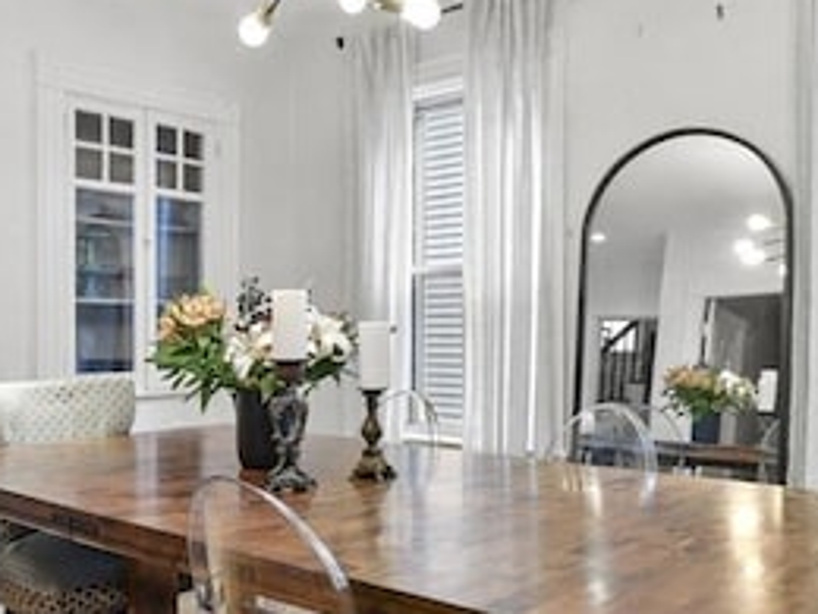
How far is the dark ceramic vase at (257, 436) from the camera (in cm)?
245.4
